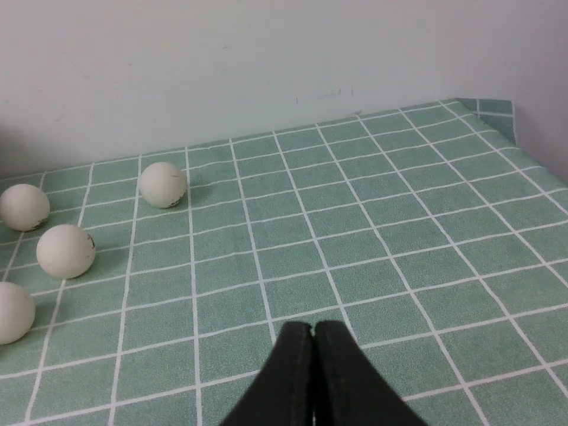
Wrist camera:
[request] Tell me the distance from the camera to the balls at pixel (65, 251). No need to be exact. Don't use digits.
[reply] Three hundred ninety-three millimetres
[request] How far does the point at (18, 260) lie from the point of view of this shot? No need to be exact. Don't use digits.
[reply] Four hundred forty millimetres
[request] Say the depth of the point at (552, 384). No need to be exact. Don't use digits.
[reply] Two hundred eighty-five millimetres
